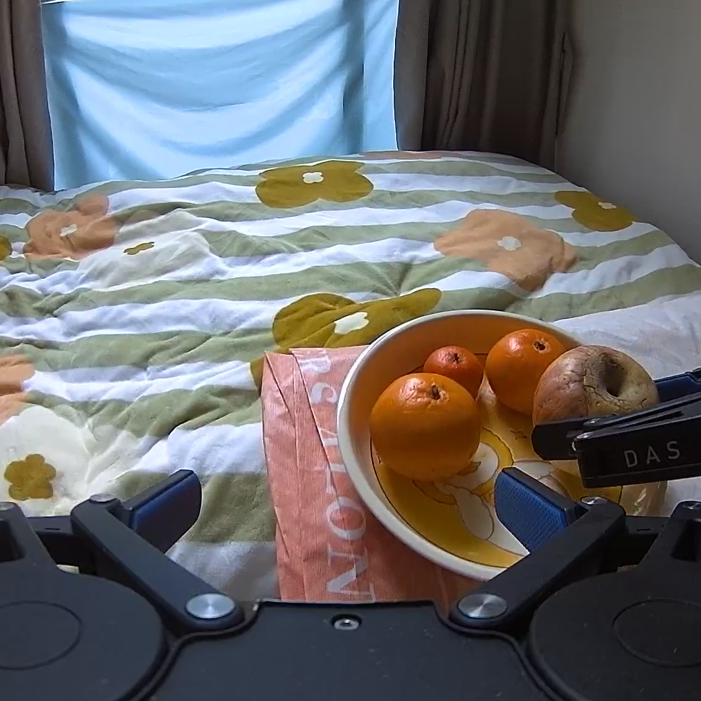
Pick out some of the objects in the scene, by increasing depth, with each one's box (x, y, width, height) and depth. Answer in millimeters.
1. pink cloth bag: [261, 347, 214, 263]; 216 mm
2. orange fruit: [370, 373, 111, 108]; 225 mm
3. yellow bowl: [338, 310, 323, 270]; 231 mm
4. orange fruit: [485, 328, 81, 87]; 265 mm
5. orange fruit: [423, 346, 61, 53]; 278 mm

